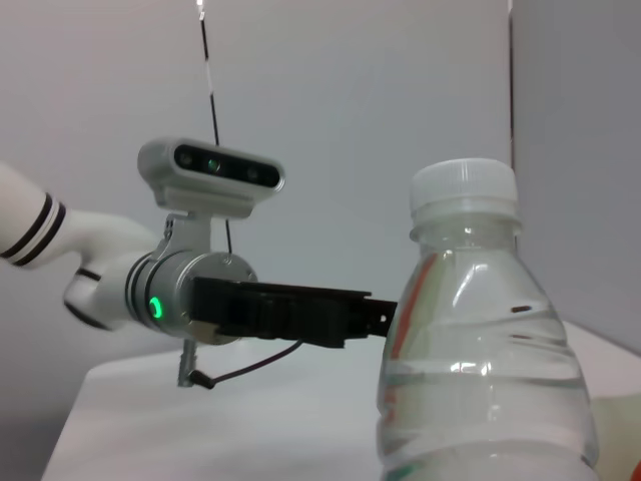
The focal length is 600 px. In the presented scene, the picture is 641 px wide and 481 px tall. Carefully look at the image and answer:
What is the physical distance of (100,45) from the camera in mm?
730

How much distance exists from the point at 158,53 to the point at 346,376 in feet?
1.463

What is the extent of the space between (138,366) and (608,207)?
58.1cm

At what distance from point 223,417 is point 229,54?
17.21 inches

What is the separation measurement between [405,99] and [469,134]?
10.5 cm

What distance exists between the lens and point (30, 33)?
71.3 centimetres

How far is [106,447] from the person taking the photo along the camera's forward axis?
56.1 centimetres

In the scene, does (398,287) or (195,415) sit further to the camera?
(398,287)

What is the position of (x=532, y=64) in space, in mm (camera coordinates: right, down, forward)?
(262, -227, 784)

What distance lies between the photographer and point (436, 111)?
825 mm

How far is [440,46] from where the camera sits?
2.649ft

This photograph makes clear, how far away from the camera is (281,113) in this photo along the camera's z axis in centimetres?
78.7

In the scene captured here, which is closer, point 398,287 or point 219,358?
point 219,358

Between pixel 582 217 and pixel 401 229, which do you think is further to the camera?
pixel 401 229

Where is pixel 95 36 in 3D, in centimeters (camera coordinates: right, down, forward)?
(-27.5, -24.4, 72.7)

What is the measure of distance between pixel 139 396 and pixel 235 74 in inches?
15.82

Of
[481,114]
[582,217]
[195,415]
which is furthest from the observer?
[481,114]

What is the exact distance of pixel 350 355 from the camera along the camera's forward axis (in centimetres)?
72.5

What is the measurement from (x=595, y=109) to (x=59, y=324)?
696 millimetres

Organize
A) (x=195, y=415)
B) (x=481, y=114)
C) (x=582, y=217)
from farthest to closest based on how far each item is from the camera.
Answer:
(x=481, y=114) → (x=582, y=217) → (x=195, y=415)

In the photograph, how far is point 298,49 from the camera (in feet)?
2.540

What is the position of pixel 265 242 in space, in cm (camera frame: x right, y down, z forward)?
(-8.3, 0.0, 81.7)

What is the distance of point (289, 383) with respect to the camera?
66.2cm
